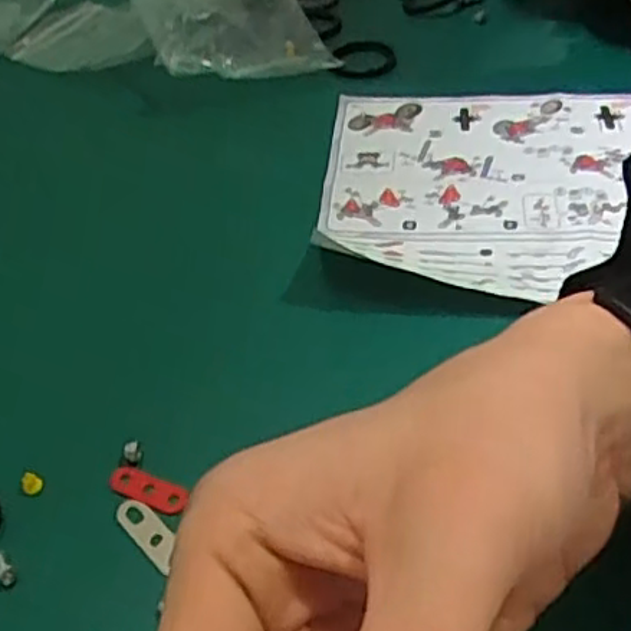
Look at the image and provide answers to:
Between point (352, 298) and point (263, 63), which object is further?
point (263, 63)

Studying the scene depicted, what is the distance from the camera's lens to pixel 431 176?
393 mm

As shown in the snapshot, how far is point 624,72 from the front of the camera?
45.0 cm

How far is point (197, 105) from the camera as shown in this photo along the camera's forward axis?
45.5cm

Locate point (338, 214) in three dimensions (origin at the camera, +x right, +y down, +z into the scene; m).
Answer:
(0.010, -0.046, 0.379)

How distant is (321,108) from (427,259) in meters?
0.140

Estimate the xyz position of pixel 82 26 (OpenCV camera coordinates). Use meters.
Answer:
(-0.157, -0.195, 0.556)

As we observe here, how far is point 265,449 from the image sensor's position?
169 millimetres

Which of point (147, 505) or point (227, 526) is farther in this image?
point (147, 505)

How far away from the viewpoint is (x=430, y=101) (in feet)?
1.451

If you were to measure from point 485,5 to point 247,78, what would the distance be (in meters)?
0.163

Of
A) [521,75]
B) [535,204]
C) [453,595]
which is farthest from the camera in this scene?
[521,75]

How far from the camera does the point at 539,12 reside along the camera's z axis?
493 millimetres

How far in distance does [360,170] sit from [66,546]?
8.74 inches

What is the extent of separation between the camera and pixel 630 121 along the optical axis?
41.6 centimetres

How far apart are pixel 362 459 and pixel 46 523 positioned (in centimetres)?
15.5

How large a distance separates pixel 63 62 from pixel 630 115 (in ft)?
1.087

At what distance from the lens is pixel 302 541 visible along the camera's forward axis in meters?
0.155

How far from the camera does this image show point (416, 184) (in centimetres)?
38.8

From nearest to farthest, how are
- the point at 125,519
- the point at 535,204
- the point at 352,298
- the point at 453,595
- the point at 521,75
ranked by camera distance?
the point at 453,595, the point at 125,519, the point at 352,298, the point at 535,204, the point at 521,75

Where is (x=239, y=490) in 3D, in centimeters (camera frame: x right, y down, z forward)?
(-1.5, 3.3, 16.0)

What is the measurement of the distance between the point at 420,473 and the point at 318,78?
343mm

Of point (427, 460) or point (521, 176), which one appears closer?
point (427, 460)
